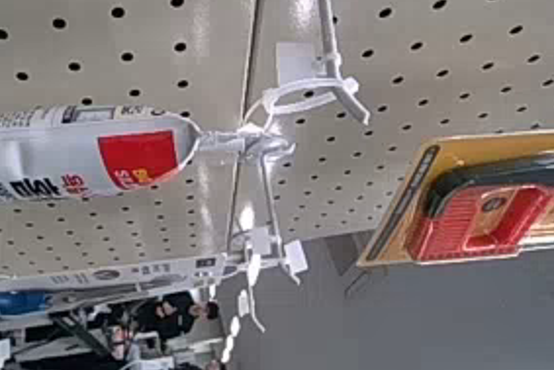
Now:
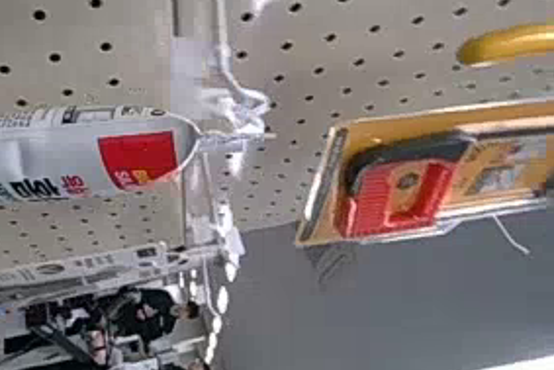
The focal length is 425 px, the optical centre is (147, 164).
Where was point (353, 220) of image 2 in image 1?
[427, 242]
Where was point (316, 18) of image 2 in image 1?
[405, 25]
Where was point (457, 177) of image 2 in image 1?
[552, 203]
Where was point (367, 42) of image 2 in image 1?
[455, 51]
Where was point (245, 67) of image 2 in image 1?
hidden
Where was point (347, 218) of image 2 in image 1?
[421, 240]
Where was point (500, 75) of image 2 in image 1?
out of view
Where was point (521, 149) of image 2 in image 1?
out of view
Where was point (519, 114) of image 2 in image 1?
out of view
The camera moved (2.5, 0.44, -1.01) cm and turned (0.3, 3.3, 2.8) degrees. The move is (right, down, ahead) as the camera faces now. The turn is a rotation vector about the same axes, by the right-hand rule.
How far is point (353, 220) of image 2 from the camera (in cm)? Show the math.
In image 1: (427, 242)
Lens distortion: small
Corrected for the turn = (427, 242) rotated by (-0.3, -3.3, -2.8) degrees = (397, 229)
Parallax in x = 397 - 353 = 44 px
Pixels from centre = 397 - 147 = 250 px
Depth = (focal length × move right - pixels from centre × move ahead) / parallax = (425 × 2.5 - 250 × (-1.01)) / 44 = (1062.5 - (-252.5)) / 44 = 1315 / 44 = 29.9 cm
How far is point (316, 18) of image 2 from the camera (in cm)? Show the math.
In image 1: (405, 25)
Lens distortion: small
Corrected for the turn = (405, 25) rotated by (-0.3, -3.3, -2.8) degrees = (365, 20)
Parallax in x = 365 - 316 = 49 px
Pixels from centre = 365 - 147 = 218 px
Depth = (focal length × move right - pixels from centre × move ahead) / parallax = (425 × 2.5 - 218 × (-1.01)) / 49 = (1062.5 - (-220.18)) / 49 = 1282.68 / 49 = 26.2 cm
